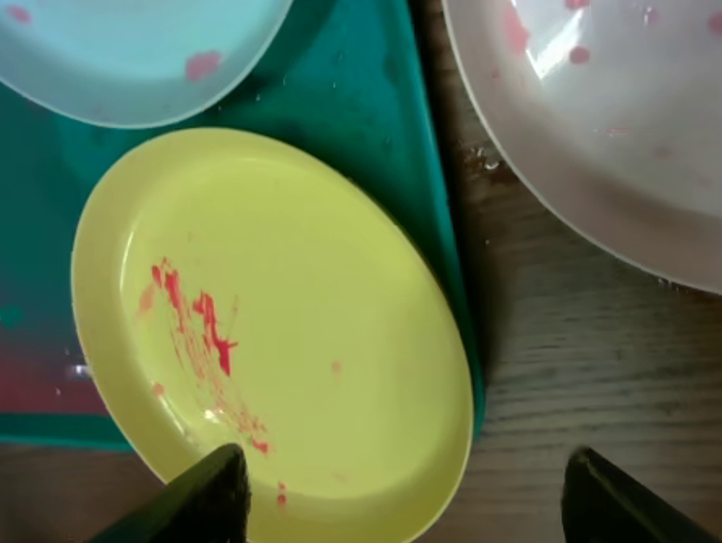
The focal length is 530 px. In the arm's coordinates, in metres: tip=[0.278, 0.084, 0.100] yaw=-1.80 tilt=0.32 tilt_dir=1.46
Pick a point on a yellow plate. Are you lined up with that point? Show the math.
Yellow plate: pixel (297, 333)
Where the gripper would land: (500, 249)
Error right in the image: about -0.079 m
Error up in the image: about -0.044 m
Image right, in the arm's axes = (cos(yaw), sin(yaw)) = (cos(-1.80), sin(-1.80)) = (-0.227, -0.974)
Image up, in the arm's axes = (-sin(yaw), cos(yaw)) = (0.974, -0.227)
Move = error right * image right + error up * image up = -0.079 * (-0.227, -0.974) + (-0.044) * (0.974, -0.227) = (-0.025, 0.087) m
New position = tip + move = (0.278, 0.084) + (-0.025, 0.087) = (0.253, 0.171) m
Length of the move = sqrt((-0.025)^2 + 0.087^2) = 0.091 m
Lined up (within 0.02 m)? 0.091 >= 0.02, so no
